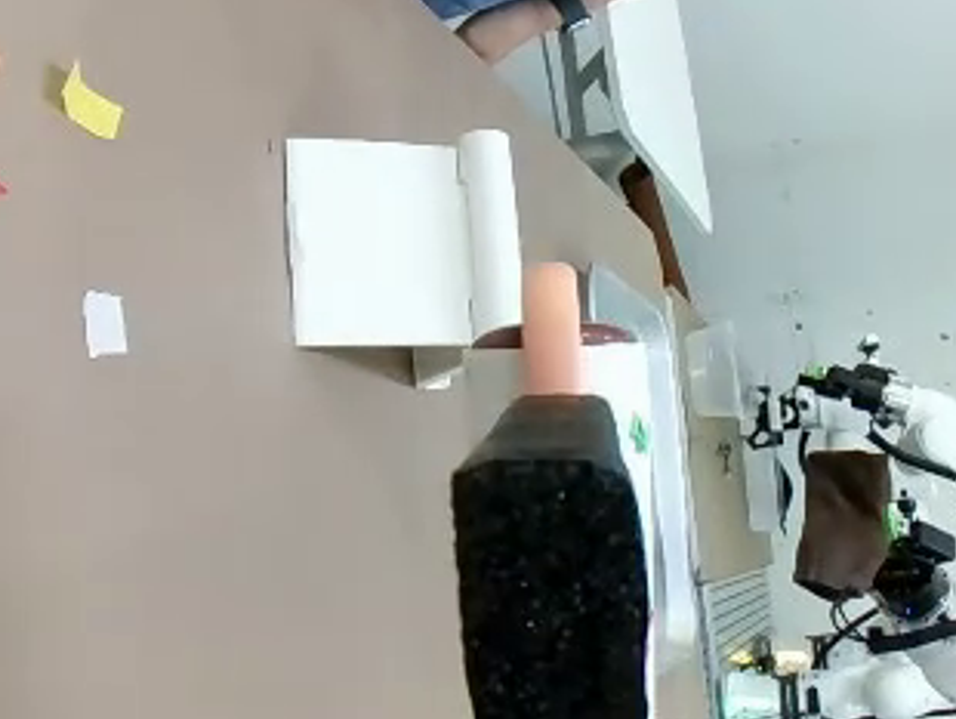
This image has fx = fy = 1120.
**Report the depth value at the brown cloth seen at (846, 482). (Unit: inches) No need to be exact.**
Around 43 in.

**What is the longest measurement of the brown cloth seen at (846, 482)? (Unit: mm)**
I'd put the brown cloth seen at (846, 482) at 150 mm.

